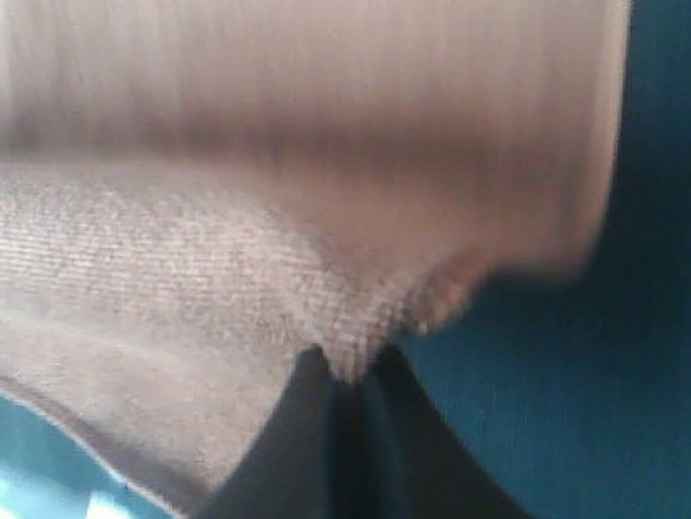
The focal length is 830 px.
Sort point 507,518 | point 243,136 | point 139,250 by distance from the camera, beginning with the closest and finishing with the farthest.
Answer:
point 507,518 → point 139,250 → point 243,136

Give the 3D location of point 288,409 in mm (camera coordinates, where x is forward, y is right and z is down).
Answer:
(99, -7, 17)

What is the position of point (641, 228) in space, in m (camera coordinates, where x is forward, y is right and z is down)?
(0.170, 0.060, -0.006)

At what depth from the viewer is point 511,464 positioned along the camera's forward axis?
0.204 m

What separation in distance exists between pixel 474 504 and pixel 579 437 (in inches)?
4.75

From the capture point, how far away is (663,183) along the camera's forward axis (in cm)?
16.4

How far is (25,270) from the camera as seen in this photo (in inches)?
7.26

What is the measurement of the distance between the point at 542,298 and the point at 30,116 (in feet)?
0.544

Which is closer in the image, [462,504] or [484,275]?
[462,504]

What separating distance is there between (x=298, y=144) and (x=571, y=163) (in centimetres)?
6.8

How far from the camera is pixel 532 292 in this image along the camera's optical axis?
0.187m

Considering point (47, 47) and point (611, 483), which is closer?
point (611, 483)

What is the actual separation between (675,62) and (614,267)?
4.3 cm

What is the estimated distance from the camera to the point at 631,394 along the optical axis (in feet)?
0.598

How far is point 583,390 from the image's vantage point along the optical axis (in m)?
0.188

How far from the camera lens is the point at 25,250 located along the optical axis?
184 mm

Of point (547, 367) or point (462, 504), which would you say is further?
point (547, 367)

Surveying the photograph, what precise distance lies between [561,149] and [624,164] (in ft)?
0.043

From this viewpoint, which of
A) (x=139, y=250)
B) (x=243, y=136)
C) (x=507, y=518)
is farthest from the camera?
(x=243, y=136)

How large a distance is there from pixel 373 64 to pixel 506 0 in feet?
0.113

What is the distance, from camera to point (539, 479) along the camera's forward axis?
0.661ft

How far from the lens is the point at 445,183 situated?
0.615 ft

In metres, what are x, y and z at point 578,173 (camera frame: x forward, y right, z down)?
(0.172, 0.048, -0.018)
